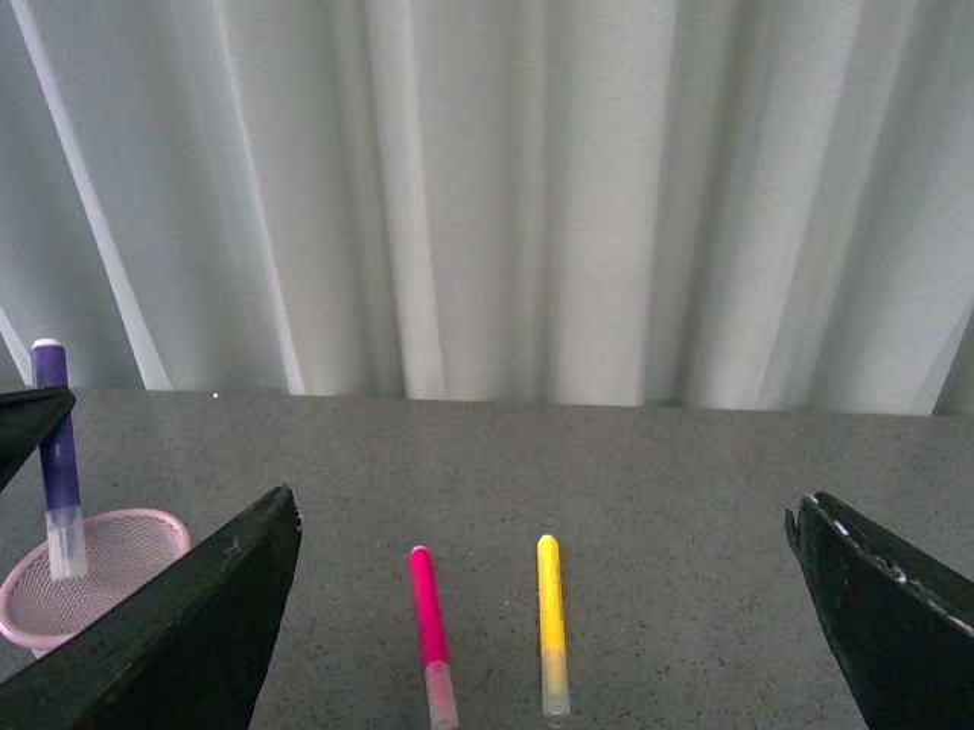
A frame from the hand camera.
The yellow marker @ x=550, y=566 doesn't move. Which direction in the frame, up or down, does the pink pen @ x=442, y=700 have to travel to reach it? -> up
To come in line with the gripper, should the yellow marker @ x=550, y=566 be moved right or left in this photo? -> left
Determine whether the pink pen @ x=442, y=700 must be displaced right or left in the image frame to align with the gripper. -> right
